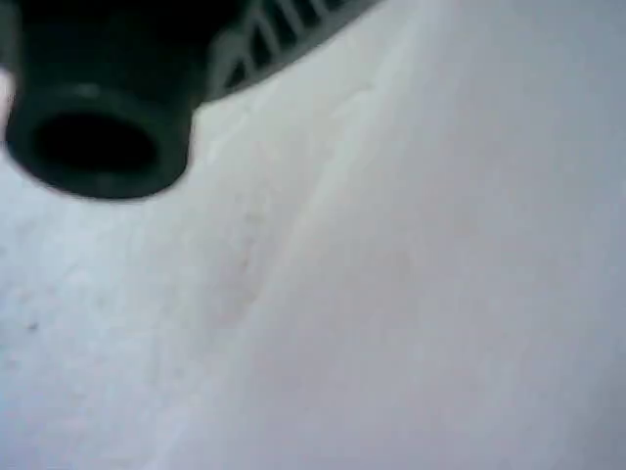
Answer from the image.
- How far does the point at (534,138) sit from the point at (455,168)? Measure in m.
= 0.052
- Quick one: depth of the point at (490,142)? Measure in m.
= 0.261
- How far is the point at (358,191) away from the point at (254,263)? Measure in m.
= 0.072
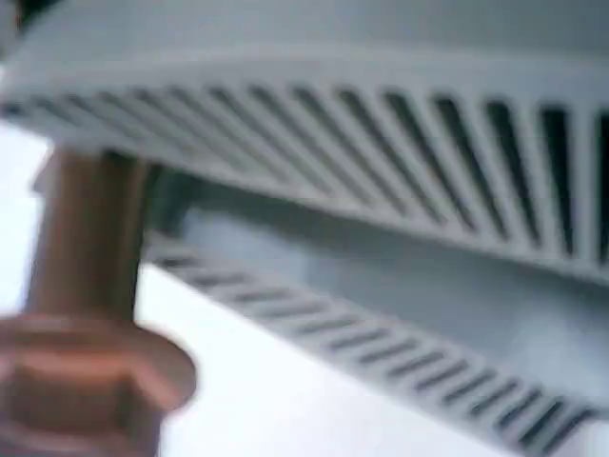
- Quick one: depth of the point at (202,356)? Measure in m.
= 0.232
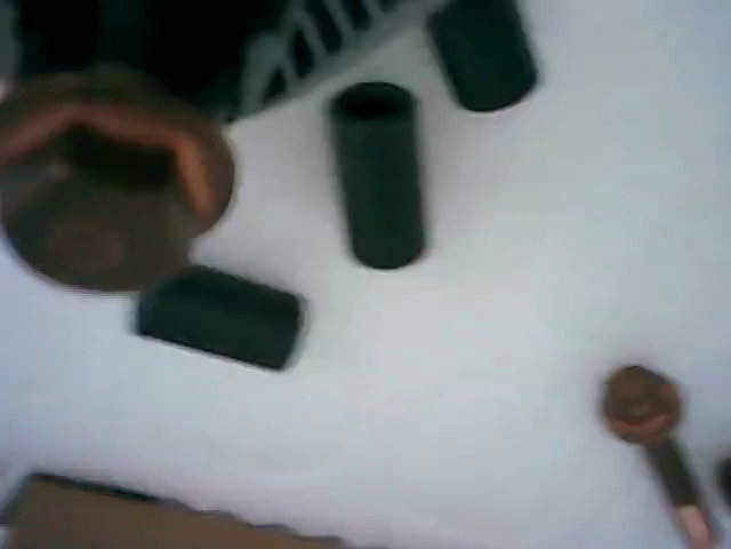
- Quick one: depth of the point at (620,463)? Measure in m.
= 0.206
